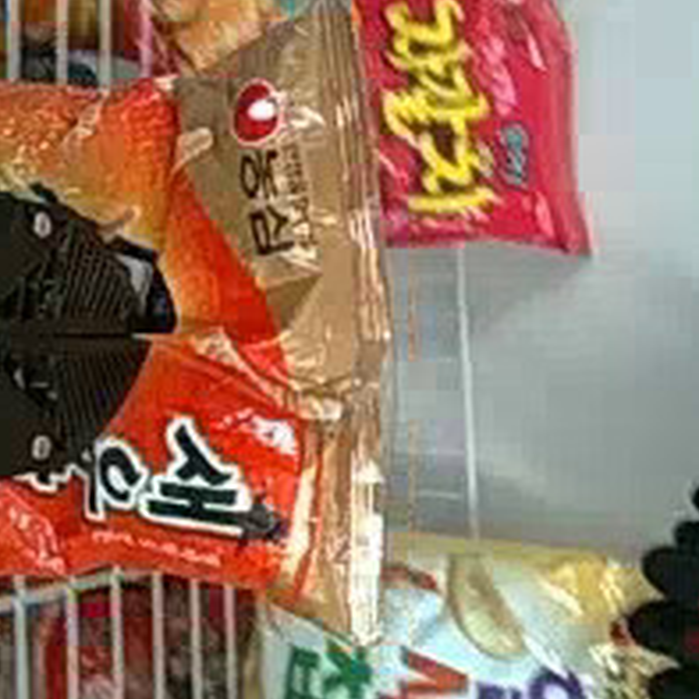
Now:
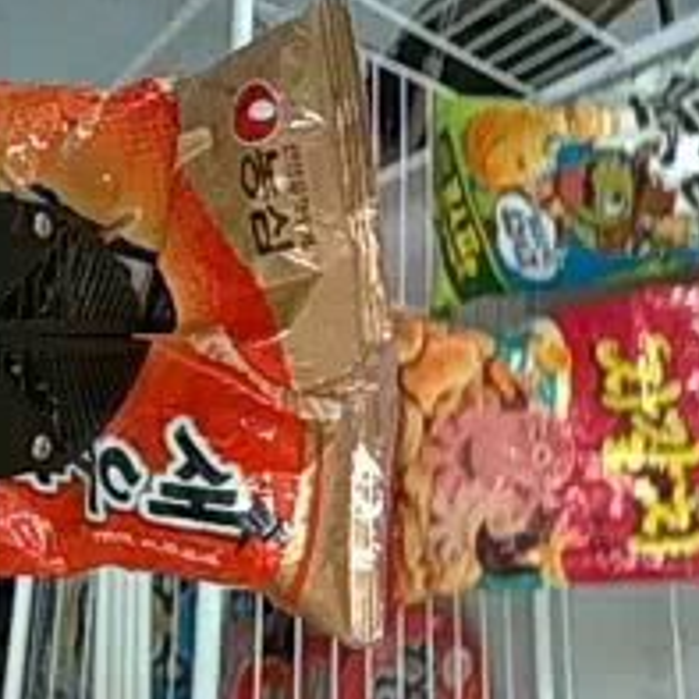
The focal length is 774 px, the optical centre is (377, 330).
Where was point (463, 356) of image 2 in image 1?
[242, 13]
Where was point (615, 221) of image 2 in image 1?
out of view
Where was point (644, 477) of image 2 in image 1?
[428, 135]
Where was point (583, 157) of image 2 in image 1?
out of view
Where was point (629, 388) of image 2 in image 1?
[418, 46]
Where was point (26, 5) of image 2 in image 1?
out of view
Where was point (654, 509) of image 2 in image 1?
[438, 167]
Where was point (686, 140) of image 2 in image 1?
out of view
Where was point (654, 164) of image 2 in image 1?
out of view
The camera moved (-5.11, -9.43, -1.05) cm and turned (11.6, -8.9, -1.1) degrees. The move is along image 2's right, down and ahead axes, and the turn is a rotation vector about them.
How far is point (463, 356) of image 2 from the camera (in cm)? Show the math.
Same point in image 1: (242, 13)
Lens distortion: small
Without the rotation = (242, 13) rotated by (-11.6, 8.9, 1.1) degrees = (372, 186)
Parallax in y = 186 - 356 = -170 px
Pixels from centre = 186 - 330 = -144 px
Depth = (focal length * move down - pixels from centre * move ahead) / parallax = (774 * (-9.43) - (-144) * (-1.05)) / (-170) = (-7298.82 - 151.2) / (-170) = -7450.02 / (-170) = 43.8 cm
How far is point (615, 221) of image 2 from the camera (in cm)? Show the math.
Same point in image 1: out of view, so can't triangulate
Estimated depth: about 44.7 cm
